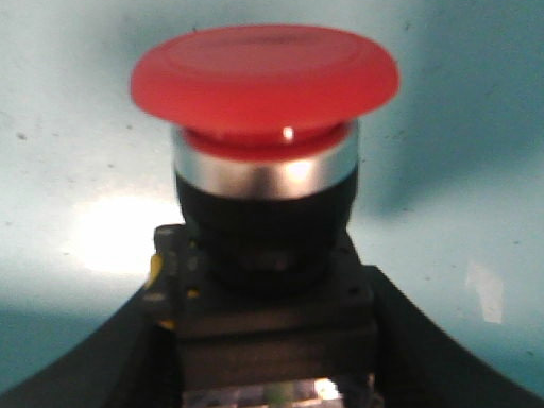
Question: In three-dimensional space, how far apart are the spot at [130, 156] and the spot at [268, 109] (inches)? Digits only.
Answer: 3.7

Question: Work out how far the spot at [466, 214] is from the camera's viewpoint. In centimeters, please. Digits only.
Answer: 16.1

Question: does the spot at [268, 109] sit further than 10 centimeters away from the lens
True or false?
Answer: False.

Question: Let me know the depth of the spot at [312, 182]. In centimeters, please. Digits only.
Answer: 7.8

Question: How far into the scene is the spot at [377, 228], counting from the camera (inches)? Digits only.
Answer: 6.4

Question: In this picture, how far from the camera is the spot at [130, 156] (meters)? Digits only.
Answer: 0.155

